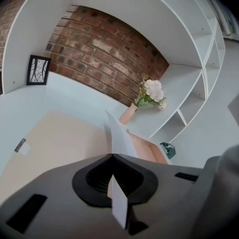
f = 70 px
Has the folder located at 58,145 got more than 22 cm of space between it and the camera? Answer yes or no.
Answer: no
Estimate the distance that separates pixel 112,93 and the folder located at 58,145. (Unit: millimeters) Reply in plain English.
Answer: From pixel 112,93 to the folder located at 58,145 it is 431 mm.
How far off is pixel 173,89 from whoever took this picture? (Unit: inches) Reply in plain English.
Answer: Pixel 173,89 sits 11.7 in from the camera.
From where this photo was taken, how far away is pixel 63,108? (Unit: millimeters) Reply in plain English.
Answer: Pixel 63,108 sits 231 mm from the camera.
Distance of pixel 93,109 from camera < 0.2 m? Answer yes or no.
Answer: no
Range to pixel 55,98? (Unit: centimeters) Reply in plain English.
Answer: Pixel 55,98 sits 23.6 cm from the camera.
